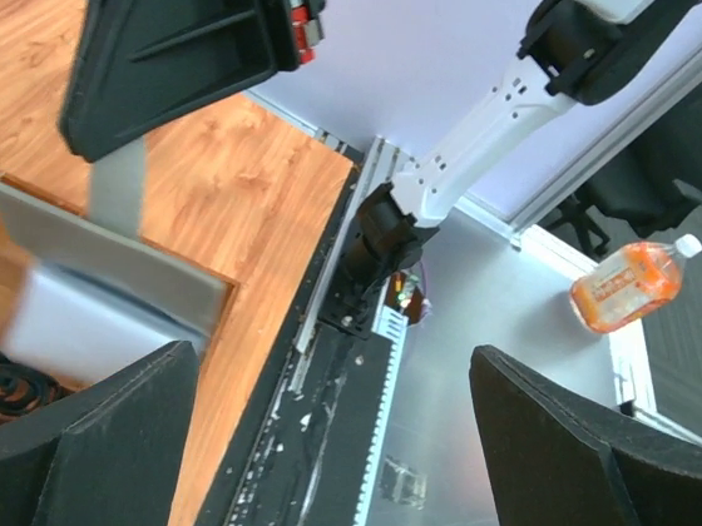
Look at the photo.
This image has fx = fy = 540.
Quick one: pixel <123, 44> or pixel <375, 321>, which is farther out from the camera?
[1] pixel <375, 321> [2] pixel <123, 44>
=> 1
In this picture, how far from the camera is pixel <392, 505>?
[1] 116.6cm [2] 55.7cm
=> 2
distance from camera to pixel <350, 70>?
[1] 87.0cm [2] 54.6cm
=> 1
